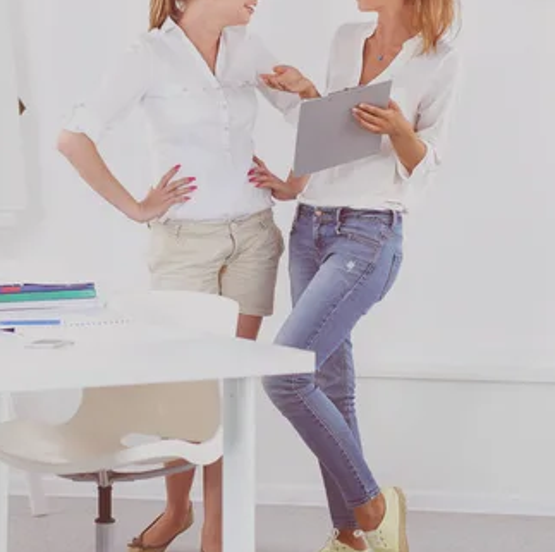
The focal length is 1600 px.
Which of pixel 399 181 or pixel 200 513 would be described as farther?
pixel 200 513

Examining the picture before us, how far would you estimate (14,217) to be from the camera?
483 centimetres

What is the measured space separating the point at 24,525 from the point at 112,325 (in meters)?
1.64

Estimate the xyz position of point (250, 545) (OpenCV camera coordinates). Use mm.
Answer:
(-47, 459, 2736)

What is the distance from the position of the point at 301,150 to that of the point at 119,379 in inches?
43.1

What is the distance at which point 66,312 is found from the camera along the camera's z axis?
10.6 ft

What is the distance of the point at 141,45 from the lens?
3.85m

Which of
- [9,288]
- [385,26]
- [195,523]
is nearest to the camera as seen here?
[9,288]

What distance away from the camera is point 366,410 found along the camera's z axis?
16.1ft

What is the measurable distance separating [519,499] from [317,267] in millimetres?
1390

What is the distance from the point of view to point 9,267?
3.67m

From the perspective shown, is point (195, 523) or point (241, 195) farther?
point (195, 523)

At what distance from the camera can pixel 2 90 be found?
15.6ft

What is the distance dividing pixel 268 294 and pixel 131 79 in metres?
0.63

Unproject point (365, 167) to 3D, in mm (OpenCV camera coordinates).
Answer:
(205, -254, 3762)

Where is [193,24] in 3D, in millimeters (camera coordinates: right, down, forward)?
(-206, -614, 3895)

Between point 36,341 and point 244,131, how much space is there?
126cm

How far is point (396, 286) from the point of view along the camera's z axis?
485cm

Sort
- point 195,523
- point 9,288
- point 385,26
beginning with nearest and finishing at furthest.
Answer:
point 9,288, point 385,26, point 195,523

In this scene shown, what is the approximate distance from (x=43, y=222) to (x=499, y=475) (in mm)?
1592

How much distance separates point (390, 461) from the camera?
4.91 meters

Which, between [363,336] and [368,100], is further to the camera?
[363,336]

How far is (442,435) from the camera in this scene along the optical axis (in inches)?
193
